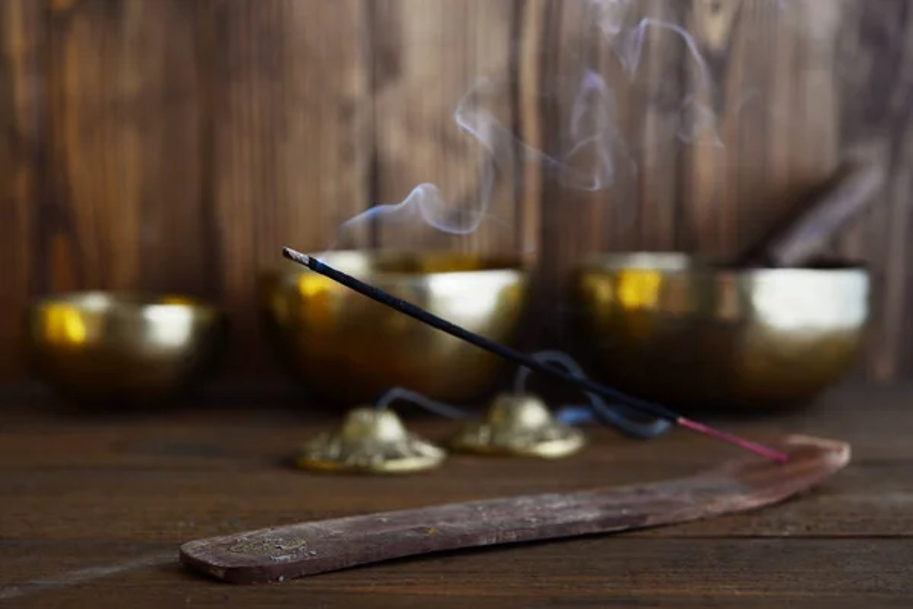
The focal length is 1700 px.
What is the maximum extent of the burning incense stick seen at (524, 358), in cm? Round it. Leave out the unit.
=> 20
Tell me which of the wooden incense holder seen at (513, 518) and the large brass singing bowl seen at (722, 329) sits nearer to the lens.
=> wooden incense holder
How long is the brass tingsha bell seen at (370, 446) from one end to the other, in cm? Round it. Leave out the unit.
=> 6
